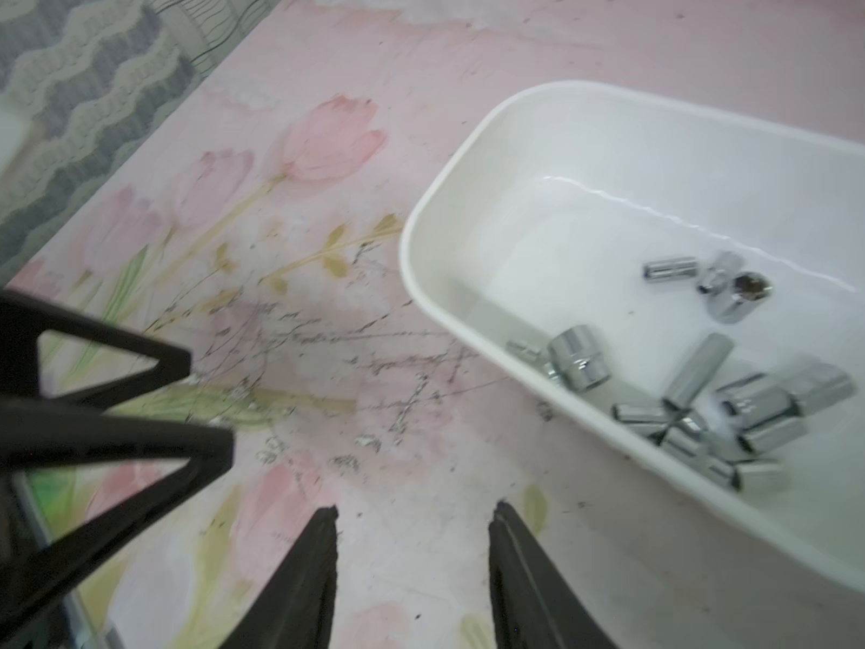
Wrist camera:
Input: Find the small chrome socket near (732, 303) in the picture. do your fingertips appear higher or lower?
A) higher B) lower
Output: B)
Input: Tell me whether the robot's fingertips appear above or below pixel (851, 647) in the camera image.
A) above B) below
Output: A)
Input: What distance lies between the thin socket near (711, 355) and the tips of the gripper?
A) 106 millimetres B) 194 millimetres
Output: B)
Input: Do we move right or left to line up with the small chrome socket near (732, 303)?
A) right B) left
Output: A)
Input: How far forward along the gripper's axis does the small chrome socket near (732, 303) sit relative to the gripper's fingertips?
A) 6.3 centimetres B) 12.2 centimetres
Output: B)
